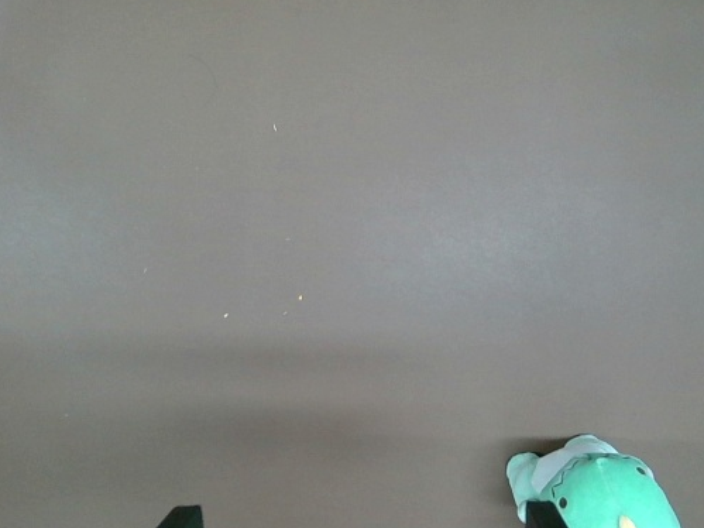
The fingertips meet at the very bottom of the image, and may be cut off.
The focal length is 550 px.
- finger-to-plush toy gap: 12.0 inches
